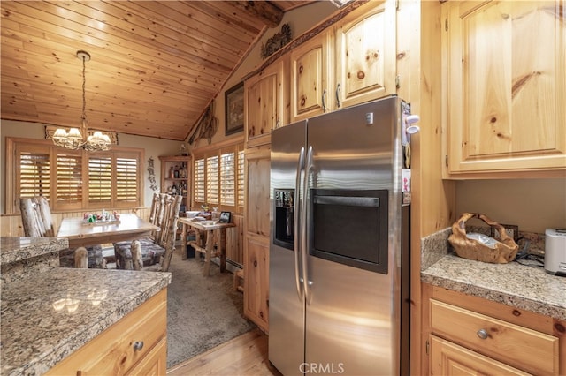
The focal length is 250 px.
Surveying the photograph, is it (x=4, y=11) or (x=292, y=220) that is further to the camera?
(x=4, y=11)

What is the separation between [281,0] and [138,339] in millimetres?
3291

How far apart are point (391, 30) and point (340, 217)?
100cm

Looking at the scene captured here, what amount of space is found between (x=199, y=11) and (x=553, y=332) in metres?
3.87

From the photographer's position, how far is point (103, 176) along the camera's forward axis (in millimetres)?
4746

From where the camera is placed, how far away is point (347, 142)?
1.26 m

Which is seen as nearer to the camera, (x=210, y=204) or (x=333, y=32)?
(x=333, y=32)

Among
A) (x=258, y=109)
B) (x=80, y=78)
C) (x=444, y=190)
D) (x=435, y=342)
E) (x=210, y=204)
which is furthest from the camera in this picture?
(x=210, y=204)

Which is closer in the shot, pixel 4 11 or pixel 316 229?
pixel 316 229

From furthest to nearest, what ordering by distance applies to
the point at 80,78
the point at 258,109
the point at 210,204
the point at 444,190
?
the point at 210,204 → the point at 80,78 → the point at 258,109 → the point at 444,190

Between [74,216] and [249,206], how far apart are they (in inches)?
163

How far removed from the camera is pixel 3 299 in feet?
2.65

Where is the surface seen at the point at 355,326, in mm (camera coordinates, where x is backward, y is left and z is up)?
(-1230, -365, -692)

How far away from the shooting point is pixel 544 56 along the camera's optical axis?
3.78 ft

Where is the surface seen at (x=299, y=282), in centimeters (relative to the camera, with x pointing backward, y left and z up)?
(-147, -10, -56)

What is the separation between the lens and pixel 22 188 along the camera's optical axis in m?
4.00

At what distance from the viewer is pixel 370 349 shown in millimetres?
1186

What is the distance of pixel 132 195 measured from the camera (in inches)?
199

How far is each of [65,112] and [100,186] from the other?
138 cm

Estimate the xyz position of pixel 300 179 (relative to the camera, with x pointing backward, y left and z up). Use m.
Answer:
(-1.46, -0.10, 0.05)

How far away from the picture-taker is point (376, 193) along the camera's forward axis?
1.15m

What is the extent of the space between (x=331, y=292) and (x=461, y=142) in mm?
1105

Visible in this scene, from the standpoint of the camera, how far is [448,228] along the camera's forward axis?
4.98 ft
